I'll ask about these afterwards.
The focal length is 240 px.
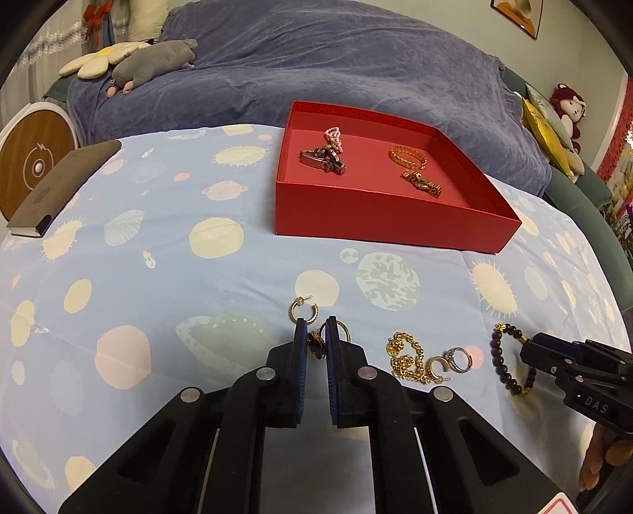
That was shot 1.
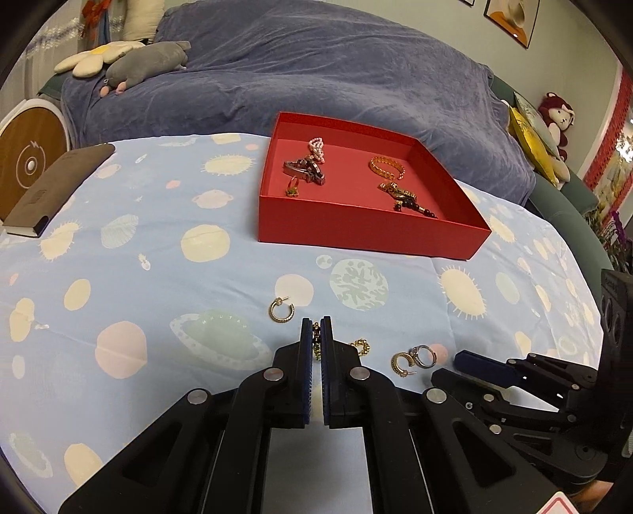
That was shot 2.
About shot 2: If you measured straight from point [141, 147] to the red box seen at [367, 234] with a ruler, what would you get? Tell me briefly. About 14.7 inches.
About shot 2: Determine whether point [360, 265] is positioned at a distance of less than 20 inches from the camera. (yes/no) Yes
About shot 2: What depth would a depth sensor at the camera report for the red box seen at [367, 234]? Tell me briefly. Roughly 8.3 inches.
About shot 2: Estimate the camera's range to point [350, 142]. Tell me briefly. That's 14.4 inches.
